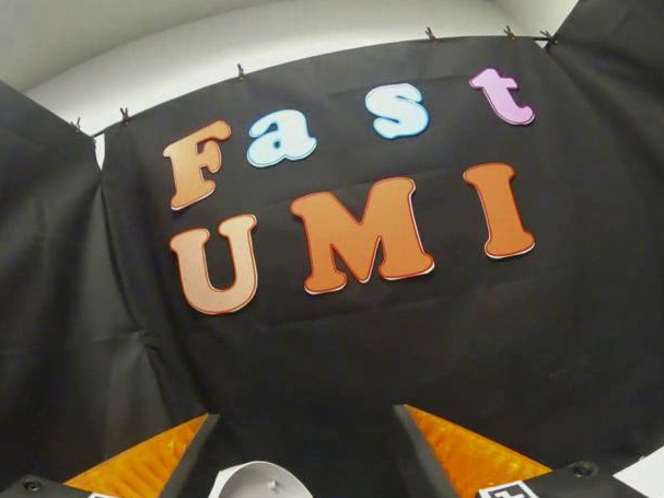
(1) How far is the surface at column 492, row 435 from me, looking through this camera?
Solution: 34.4 inches
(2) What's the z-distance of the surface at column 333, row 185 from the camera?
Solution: 43.9 inches
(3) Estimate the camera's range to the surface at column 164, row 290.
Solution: 44.7 inches
